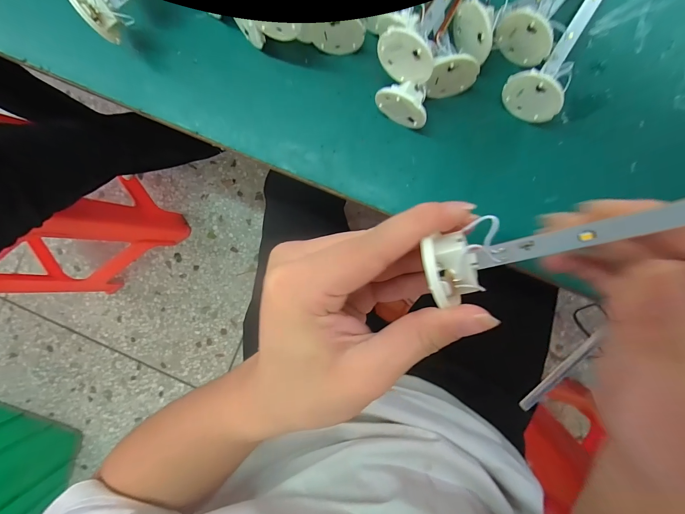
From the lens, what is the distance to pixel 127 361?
3.505ft

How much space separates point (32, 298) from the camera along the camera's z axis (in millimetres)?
1129

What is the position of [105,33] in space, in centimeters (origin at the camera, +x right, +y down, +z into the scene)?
(-17.3, -16.4, 23.0)

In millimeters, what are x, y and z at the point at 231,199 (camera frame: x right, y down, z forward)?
(-366, -189, 1033)

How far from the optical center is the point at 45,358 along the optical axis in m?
1.111

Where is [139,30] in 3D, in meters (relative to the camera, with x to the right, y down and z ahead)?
(-0.171, -0.191, 0.265)

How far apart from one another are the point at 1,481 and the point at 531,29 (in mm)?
1425

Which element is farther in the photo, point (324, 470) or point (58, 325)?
point (58, 325)

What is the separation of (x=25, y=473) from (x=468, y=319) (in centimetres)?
134.8

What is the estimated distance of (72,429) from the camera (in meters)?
1.032

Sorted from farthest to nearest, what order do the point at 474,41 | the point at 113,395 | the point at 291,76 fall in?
the point at 113,395, the point at 291,76, the point at 474,41

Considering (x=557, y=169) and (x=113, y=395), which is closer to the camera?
(x=557, y=169)

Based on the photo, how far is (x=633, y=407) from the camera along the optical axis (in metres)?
0.119

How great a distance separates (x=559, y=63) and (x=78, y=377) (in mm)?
1481

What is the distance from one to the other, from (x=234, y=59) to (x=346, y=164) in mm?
124

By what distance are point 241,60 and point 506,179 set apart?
22.9cm

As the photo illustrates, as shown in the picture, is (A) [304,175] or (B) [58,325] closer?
(A) [304,175]

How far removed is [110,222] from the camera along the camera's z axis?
2.867 feet

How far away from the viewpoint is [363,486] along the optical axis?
9.79 inches

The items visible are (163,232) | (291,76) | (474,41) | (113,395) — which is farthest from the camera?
(113,395)

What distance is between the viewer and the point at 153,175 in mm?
1056

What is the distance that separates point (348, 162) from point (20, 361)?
151.5 cm

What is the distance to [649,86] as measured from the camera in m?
0.225
